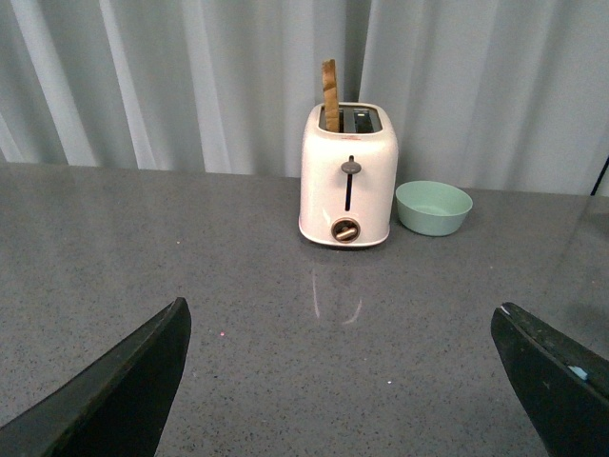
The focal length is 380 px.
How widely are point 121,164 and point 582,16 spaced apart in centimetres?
88.8

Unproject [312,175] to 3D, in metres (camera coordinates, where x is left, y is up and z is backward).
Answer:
(-0.011, 0.076, -0.500)

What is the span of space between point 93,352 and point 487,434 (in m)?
0.387

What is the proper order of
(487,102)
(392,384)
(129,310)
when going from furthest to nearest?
1. (487,102)
2. (129,310)
3. (392,384)

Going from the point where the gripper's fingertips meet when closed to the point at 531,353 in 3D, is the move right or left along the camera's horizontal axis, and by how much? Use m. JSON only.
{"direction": "right", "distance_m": 0.042}

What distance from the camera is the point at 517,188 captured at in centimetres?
74.4

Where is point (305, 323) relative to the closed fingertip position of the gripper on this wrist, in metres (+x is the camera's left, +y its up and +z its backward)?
(0.007, -0.081, -0.332)

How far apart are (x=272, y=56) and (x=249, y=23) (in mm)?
64

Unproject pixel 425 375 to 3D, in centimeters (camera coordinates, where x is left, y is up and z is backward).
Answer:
(-12.0, -14.0, -37.4)

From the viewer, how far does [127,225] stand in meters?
0.618

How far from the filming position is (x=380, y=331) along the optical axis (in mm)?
423

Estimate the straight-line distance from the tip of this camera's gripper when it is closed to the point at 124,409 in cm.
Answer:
5.4

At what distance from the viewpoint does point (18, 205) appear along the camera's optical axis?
2.223ft

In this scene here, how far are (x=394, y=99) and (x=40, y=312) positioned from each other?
624 millimetres

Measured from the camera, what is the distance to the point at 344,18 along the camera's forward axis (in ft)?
2.026

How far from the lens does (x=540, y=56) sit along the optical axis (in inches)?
24.06

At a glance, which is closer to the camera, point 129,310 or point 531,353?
point 531,353

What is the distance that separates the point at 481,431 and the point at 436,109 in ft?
1.746

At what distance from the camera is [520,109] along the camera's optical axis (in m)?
0.657

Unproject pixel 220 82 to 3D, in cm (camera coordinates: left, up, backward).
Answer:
(15.0, 27.1, -67.7)

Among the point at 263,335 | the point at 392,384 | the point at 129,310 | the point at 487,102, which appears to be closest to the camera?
the point at 392,384

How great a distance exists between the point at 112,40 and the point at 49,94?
0.653ft

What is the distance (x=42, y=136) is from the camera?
2.685 feet

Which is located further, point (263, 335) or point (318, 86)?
point (318, 86)

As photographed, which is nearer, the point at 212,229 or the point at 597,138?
the point at 212,229

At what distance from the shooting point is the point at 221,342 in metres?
0.409

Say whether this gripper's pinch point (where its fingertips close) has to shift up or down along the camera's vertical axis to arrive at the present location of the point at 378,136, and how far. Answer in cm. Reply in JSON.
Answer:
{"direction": "up", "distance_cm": 14.7}
